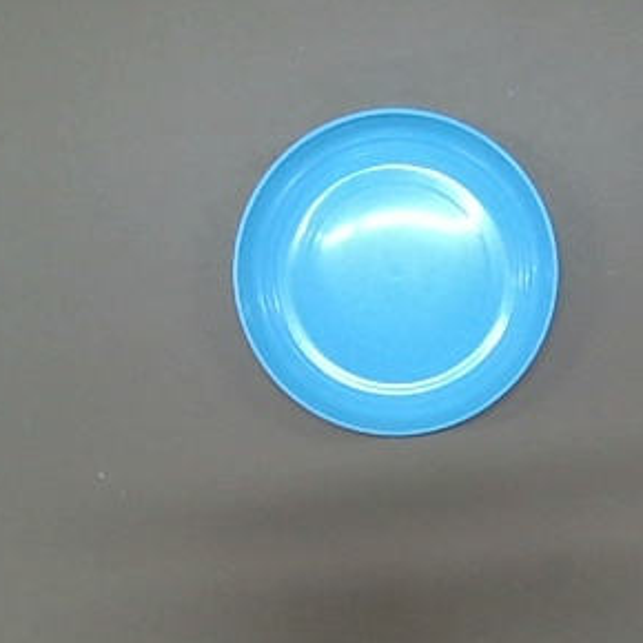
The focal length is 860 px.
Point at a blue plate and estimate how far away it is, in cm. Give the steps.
Location: (397, 249)
Edge pixels: (281, 157), (509, 386)
Size in pixels = √((509 − 281)² + (386 − 157)²) = 323 px
True size ≈ 19.7 cm
Distance = focal length × true size ÷ size in pixels = 860 × 19.7 ÷ 323 = 52.5 cm
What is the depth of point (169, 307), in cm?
55.1
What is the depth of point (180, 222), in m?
0.55
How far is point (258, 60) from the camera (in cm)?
53.3
